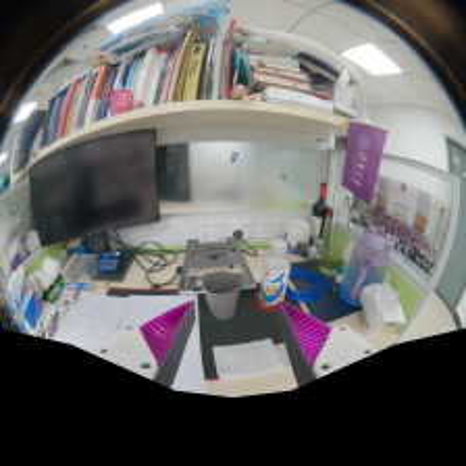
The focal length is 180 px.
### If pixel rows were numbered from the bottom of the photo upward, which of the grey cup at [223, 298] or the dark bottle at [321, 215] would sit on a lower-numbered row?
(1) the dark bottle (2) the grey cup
2

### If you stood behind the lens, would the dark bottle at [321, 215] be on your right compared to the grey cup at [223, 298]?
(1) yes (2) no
1

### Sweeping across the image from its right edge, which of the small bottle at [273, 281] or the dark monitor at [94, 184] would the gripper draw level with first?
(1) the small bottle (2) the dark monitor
1

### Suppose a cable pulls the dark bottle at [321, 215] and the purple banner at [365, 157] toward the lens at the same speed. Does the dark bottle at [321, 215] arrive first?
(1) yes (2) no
2

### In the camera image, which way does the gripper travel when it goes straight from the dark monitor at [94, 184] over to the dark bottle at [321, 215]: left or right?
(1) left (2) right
2

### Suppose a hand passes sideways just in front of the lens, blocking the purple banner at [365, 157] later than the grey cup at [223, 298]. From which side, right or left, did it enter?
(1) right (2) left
2

